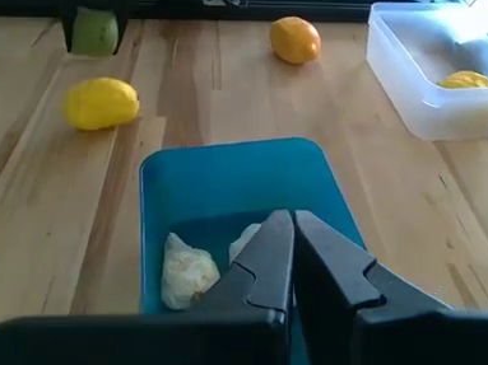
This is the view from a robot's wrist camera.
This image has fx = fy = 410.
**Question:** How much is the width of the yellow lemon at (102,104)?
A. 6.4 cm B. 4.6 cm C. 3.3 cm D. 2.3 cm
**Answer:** B. 4.6 cm

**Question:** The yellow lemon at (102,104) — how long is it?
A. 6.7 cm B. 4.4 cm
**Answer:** A. 6.7 cm

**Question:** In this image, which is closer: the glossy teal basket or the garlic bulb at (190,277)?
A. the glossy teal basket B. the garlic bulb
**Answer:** B. the garlic bulb

